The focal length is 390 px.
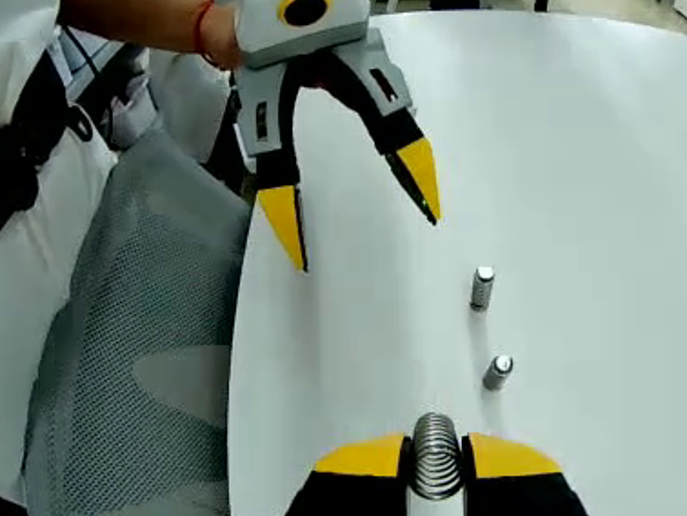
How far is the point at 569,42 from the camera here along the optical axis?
52.5 cm

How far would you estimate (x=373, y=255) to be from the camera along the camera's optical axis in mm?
366

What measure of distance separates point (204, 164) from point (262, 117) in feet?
3.205

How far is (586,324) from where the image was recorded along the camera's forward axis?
0.280 meters

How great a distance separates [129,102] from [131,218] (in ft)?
5.426

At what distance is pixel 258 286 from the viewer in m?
0.376

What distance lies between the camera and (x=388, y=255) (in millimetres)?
363

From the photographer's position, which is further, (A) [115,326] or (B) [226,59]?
(A) [115,326]

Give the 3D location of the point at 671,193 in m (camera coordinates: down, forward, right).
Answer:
(-0.080, 0.323, 0.377)

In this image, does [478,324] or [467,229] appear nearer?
[478,324]

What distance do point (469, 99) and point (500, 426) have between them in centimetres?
41.1

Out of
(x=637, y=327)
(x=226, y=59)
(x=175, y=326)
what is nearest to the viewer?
(x=226, y=59)

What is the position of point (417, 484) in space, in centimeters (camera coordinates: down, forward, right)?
(6.6, 9.6, 1.8)

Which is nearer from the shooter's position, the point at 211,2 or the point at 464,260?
the point at 211,2

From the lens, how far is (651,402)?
0.227m

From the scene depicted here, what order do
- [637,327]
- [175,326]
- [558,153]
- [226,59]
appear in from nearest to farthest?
1. [226,59]
2. [637,327]
3. [175,326]
4. [558,153]

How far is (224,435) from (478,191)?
358 millimetres

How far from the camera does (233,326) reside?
39.0cm

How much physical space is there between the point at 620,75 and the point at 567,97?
14.9cm

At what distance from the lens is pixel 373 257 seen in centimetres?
36.5

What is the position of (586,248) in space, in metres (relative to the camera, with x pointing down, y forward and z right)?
(-0.010, 0.317, 0.232)

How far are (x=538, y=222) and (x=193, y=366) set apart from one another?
0.368 metres

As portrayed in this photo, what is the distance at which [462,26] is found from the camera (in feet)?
1.952
